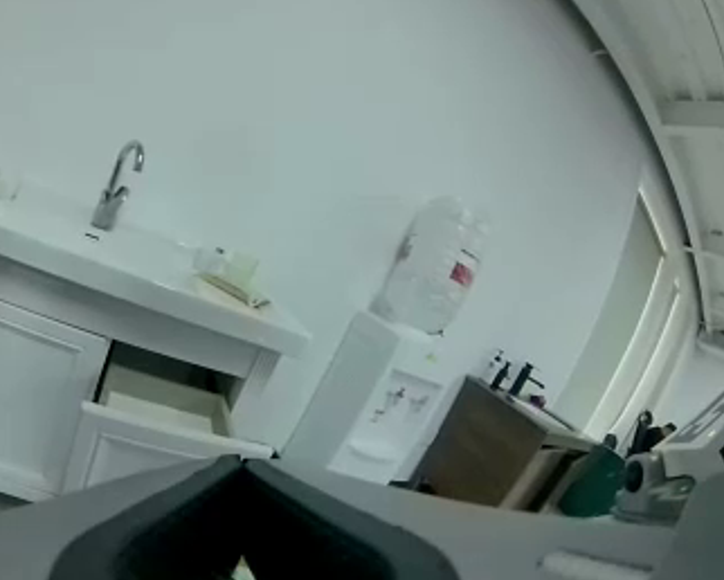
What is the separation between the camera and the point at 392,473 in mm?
1234

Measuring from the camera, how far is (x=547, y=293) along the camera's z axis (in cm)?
192.0

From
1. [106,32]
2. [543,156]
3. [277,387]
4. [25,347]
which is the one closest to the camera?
[25,347]

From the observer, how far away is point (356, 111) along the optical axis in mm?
1095

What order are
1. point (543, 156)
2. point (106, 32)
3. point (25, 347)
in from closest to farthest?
point (25, 347), point (106, 32), point (543, 156)

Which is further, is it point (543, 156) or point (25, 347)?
point (543, 156)

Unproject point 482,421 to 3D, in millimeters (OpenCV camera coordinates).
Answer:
(597, 613, 1631)

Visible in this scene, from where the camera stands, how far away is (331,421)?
1.164 metres

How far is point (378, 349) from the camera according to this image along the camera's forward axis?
1128 millimetres

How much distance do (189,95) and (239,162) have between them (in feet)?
0.820

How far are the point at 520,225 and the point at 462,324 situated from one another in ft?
1.791

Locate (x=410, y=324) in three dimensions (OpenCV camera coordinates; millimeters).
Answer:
(167, 118, 1206)

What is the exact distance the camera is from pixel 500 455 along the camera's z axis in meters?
1.505

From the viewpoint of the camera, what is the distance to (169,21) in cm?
72.4

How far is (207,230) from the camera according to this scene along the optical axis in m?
0.939

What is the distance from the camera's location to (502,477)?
145.3cm

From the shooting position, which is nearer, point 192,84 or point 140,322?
point 140,322

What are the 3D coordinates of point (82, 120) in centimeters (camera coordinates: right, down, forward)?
(-73.2, -49.8, 66.5)

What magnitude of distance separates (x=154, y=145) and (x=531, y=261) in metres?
1.752

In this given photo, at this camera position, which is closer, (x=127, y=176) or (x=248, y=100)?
(x=127, y=176)

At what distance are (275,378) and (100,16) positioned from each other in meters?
1.327

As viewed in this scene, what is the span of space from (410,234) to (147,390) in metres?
1.034

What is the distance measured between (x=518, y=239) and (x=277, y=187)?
3.927 feet
